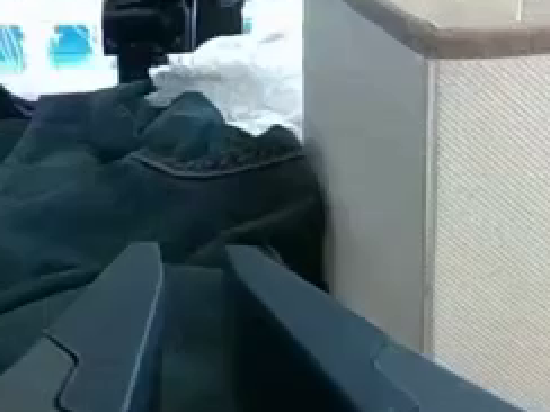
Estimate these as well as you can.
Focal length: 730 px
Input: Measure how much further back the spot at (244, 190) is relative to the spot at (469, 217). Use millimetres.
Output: Looks like 150 millimetres.
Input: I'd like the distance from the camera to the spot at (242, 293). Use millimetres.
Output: Depth: 92 millimetres.
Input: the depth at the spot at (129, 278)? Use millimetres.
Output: Maybe 91 millimetres.
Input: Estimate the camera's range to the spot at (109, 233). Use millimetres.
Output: The spot at (109, 233) sits about 402 millimetres away.
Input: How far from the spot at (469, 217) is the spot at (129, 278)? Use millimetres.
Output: Straight line: 181 millimetres.
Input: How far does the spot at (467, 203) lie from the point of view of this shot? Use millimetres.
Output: 251 millimetres.
